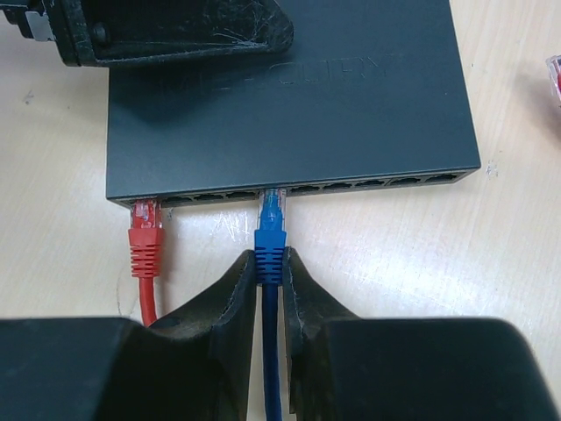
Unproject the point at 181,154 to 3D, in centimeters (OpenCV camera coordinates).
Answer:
(-4.2, -2.5, 14.6)

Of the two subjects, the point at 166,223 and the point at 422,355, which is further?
the point at 166,223

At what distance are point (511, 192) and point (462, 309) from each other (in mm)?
61

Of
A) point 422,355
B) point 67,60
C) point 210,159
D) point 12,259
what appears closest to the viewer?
point 422,355

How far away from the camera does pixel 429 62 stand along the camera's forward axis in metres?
0.151

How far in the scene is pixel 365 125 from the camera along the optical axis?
14.7cm

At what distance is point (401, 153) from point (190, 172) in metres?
0.088

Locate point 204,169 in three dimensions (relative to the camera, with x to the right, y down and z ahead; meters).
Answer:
(-0.032, -0.018, 0.144)

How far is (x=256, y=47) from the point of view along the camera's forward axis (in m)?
0.140

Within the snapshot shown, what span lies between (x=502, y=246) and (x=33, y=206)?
22.7cm

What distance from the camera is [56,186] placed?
0.172m

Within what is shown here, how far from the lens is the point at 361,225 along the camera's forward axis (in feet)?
0.537

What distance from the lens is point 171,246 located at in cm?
16.5

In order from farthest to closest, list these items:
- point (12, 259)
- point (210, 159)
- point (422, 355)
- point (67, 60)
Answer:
point (12, 259)
point (210, 159)
point (67, 60)
point (422, 355)

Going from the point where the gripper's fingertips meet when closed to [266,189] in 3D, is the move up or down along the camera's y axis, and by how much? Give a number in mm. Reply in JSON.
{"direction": "up", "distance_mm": 29}

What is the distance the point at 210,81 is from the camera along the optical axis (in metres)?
0.153

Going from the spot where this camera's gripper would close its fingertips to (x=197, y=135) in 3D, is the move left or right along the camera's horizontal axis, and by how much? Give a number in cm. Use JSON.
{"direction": "left", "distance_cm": 3.1}

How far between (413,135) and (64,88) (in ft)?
0.583

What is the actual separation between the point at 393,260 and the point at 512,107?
99 mm

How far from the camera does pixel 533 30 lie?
17.9cm

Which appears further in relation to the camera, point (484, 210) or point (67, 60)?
point (484, 210)

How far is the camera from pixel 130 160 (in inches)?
5.78

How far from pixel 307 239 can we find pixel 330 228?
1.2 cm

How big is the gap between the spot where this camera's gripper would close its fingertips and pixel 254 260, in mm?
18

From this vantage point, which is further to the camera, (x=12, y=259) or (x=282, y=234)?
(x=12, y=259)

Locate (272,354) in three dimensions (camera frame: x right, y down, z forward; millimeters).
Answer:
(-4, 55, 134)

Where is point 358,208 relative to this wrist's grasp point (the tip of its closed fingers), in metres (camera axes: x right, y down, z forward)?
(0.041, -0.021, 0.016)
